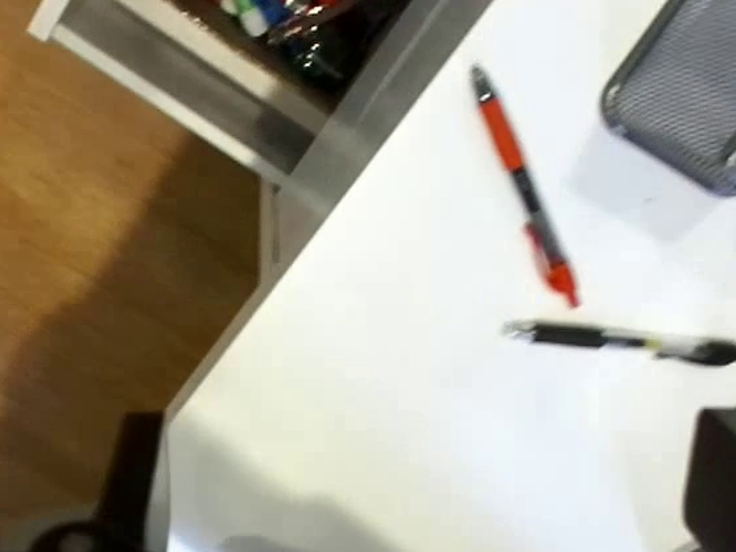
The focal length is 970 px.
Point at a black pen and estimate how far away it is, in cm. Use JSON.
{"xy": [694, 350], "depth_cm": 53.7}
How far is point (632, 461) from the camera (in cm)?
57.4
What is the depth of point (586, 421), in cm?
56.3
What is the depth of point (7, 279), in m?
1.38
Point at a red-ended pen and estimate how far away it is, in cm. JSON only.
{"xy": [548, 247], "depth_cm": 51.3}
